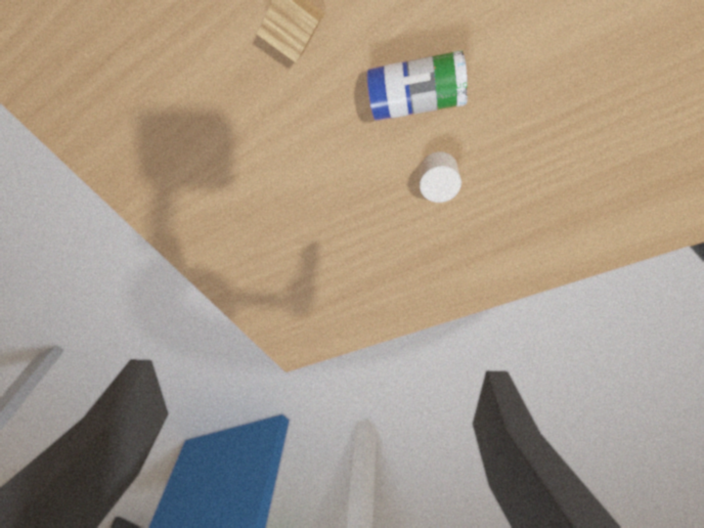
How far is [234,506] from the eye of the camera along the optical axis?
1511mm

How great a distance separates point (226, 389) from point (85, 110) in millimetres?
1504

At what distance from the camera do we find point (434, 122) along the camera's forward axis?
304mm

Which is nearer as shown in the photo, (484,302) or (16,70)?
(16,70)

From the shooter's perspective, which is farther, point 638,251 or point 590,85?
point 638,251

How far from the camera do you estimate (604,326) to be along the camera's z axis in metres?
1.252

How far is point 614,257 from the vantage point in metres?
0.364

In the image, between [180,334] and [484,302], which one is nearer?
[484,302]

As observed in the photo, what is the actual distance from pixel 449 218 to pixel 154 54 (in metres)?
0.255

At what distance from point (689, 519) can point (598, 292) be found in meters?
1.710

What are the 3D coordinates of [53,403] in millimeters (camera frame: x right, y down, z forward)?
(-1338, 624, 1855)

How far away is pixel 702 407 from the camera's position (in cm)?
145.5

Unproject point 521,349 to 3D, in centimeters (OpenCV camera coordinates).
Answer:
(55.3, 27.9, 135.1)

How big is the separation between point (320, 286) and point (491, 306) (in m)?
0.173

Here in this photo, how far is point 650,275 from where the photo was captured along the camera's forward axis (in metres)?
1.119

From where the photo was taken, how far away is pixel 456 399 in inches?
61.36

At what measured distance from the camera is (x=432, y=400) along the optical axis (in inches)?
62.06
